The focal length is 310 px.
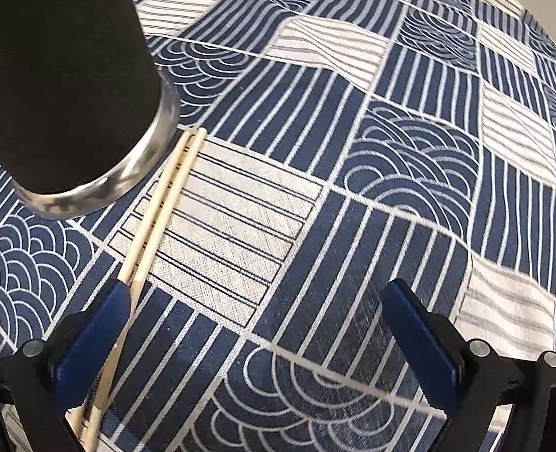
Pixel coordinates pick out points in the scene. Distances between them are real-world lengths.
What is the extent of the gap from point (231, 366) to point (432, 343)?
2.86 inches

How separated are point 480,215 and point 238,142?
0.132 metres

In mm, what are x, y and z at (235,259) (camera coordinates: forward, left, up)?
(127, 18, -14)

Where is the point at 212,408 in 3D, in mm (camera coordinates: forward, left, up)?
(102, 23, -71)

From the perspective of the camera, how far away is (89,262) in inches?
4.85

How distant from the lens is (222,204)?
0.137 meters

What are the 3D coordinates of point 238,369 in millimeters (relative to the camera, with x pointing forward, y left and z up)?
(109, 14, -55)

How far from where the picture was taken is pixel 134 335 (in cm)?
11.2

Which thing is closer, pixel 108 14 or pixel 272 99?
pixel 108 14

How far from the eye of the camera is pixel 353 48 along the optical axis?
18.6cm

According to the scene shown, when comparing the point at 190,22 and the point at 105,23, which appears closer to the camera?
the point at 105,23

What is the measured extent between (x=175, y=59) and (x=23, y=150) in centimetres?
12.7

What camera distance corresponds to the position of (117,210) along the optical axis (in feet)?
0.441

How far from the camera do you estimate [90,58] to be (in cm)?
8.8

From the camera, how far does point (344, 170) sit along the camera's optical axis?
145mm

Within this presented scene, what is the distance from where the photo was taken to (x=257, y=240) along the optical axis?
0.130 metres

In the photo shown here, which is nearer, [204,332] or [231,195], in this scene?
[204,332]

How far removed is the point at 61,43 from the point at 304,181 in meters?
0.118

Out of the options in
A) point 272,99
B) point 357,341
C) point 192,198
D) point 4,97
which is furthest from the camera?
point 272,99

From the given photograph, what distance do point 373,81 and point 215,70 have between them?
0.101m

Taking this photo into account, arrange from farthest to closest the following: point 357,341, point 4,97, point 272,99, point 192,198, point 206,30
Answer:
point 206,30 > point 272,99 > point 192,198 > point 357,341 > point 4,97

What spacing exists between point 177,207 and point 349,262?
0.080m

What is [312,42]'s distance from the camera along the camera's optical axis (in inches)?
7.32
